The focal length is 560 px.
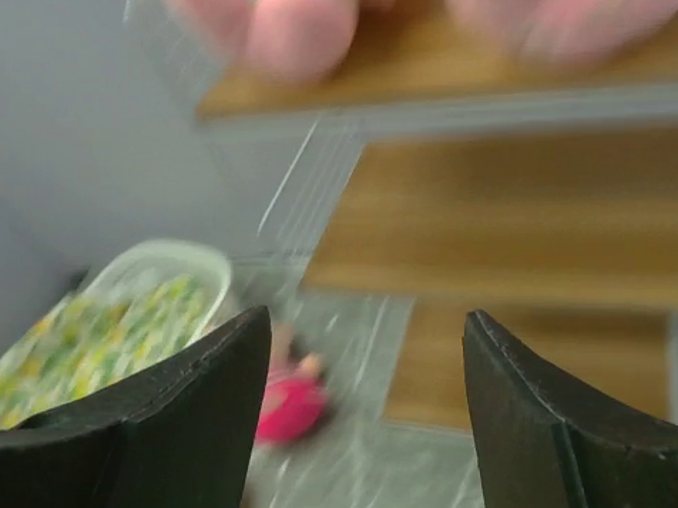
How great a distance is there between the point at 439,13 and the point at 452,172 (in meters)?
0.176

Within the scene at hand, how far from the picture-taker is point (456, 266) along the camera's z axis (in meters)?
0.410

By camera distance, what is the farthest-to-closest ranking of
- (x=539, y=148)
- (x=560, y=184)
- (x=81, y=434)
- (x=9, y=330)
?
1. (x=9, y=330)
2. (x=539, y=148)
3. (x=560, y=184)
4. (x=81, y=434)

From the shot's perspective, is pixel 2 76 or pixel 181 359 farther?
pixel 2 76

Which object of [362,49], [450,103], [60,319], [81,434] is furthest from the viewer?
[60,319]

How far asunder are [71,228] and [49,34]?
381 millimetres

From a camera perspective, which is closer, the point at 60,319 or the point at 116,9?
the point at 116,9

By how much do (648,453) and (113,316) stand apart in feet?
2.739

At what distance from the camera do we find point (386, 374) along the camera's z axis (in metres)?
0.665

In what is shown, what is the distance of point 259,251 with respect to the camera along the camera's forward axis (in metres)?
0.855

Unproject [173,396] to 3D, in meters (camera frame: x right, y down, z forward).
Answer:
(-0.026, 0.022, 0.089)

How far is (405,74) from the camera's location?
11.55 inches

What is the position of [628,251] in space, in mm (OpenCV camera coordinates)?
(196, -2, 364)

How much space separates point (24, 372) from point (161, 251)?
0.230m

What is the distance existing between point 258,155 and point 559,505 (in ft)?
2.152

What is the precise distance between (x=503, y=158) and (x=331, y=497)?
1.272 feet

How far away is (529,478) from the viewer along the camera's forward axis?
0.258 feet

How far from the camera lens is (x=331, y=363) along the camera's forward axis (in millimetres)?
703

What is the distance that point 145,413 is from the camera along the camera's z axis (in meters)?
0.082

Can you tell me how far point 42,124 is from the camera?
749mm

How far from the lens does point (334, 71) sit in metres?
0.315

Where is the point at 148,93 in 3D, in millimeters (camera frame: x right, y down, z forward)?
(-216, -184, 656)
